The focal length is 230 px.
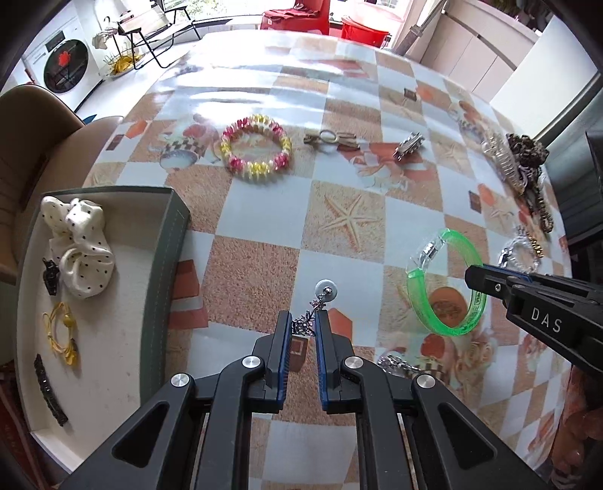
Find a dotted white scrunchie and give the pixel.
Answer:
(81, 241)

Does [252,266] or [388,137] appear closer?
[252,266]

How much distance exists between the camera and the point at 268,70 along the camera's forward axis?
9.23 inches

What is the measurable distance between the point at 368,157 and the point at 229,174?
131 millimetres

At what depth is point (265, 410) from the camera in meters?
0.063

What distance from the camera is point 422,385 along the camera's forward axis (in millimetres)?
59

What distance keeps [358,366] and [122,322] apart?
0.175 m

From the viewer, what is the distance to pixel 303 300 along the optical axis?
163 mm

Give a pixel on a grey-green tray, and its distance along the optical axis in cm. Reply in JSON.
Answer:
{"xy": [166, 287], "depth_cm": 14.3}

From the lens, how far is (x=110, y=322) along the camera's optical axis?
135 mm

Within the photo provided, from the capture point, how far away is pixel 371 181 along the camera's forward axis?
0.650 ft

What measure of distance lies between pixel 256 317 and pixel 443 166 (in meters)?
0.251

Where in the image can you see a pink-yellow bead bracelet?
(258, 149)

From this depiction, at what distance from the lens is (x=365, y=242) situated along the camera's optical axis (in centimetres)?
18.0

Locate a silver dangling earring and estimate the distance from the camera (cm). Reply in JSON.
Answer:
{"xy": [306, 325], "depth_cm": 13.0}

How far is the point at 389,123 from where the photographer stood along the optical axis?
225 mm

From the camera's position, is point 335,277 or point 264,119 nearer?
point 335,277

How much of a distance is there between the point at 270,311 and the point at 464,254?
0.157 metres

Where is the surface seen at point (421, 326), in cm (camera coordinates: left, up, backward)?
(-9.5, -5.6, -16.6)

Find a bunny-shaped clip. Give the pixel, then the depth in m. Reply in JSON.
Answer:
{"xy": [330, 138], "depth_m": 0.207}

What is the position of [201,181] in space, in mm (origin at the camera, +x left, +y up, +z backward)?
(90, 66, -182)

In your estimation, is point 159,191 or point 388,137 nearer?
point 159,191
